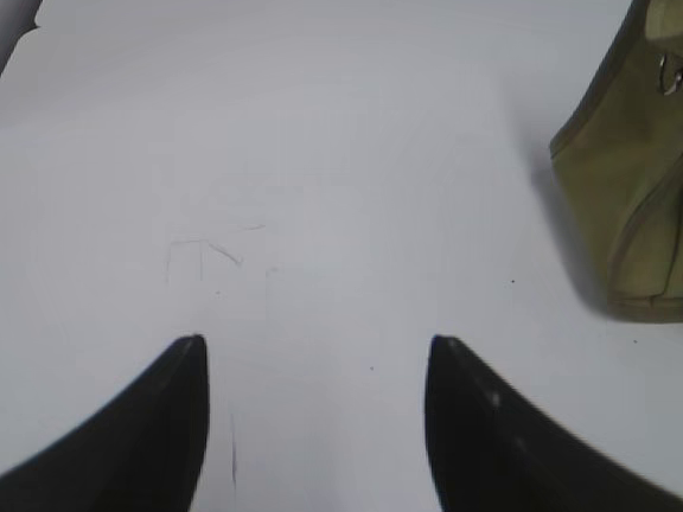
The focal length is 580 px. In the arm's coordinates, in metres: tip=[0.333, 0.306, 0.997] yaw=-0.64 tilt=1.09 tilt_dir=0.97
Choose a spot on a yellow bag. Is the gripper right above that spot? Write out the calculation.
Yellow bag: pixel (625, 184)
Where the gripper would land: below the image
Gap right in the image ≈ 0.198 m
Gap up in the image ≈ 0.223 m
Image right, in the arm's axes = (cos(yaw), sin(yaw)) = (cos(-0.64), sin(-0.64)) = (0.802, -0.597)
Image up, in the arm's axes = (-sin(yaw), cos(yaw)) = (0.597, 0.802)
Move = gap right × image right + gap up × image up = 0.198 × (0.802, -0.597) + 0.223 × (0.597, 0.802) = (0.292, 0.061) m
New position = tip + move = (0.333, 0.306) + (0.292, 0.061) = (0.625, 0.367) m
Length of the move = √(0.292² + 0.061²) = 0.298 m
Lined up (within 0.02 m)? 0.298 ≥ 0.02, so no
